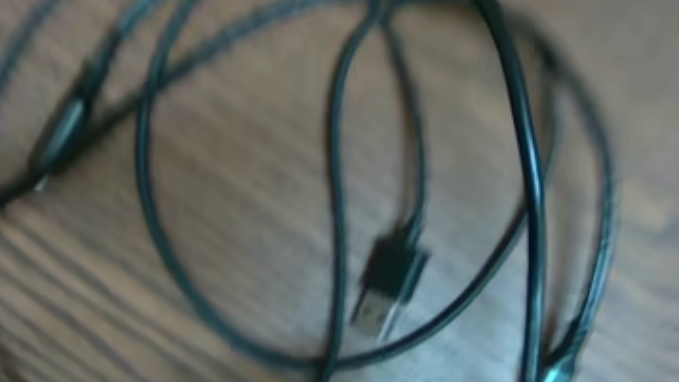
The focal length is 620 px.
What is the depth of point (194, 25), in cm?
19.2
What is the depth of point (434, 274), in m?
0.20
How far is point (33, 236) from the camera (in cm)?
18.1
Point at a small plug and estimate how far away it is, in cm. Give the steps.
Position in the image: (400, 259)
Opposite edges: (367, 333), (406, 238)
Span in the image = sqrt((406 - 367)^2 + (333 - 238)^2) = 103 px
Physical span: about 3.2 cm
Distance = focal length * physical span / span in the image = 620 * 3.2 / 103 = 19.3 cm
